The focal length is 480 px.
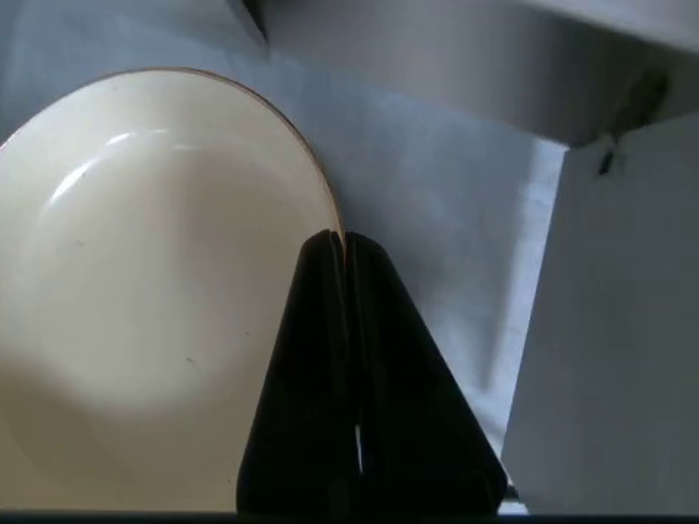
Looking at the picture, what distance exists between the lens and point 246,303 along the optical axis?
0.513ft

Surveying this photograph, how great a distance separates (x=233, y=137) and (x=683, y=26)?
0.281m

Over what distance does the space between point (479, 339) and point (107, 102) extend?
0.658 meters

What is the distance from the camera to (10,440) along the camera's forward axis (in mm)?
144

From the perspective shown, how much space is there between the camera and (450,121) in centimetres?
69.7

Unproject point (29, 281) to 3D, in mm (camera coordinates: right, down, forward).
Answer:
(-116, 7, 162)

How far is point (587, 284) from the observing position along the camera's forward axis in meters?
0.435

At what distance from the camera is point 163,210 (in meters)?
0.166

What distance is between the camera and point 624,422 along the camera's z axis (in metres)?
0.347

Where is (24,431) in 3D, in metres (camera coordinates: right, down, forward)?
(-0.107, 0.056, 0.147)

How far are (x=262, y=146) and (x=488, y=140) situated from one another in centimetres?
60.4

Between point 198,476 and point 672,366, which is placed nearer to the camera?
point 198,476

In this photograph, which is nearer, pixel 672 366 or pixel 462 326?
pixel 672 366

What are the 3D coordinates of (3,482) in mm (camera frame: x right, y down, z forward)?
(-106, 68, 136)

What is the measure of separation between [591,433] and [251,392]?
33.7 centimetres

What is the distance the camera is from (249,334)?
155 millimetres

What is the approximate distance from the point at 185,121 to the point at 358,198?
1.845ft

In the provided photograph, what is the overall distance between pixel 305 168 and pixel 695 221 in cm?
28.5

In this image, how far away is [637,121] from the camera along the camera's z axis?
404 mm

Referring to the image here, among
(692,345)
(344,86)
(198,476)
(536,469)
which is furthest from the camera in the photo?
(344,86)

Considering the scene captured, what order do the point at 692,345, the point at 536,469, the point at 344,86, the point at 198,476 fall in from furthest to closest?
the point at 344,86 → the point at 536,469 → the point at 692,345 → the point at 198,476

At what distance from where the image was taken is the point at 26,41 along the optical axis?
27.37 inches

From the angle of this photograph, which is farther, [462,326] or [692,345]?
[462,326]
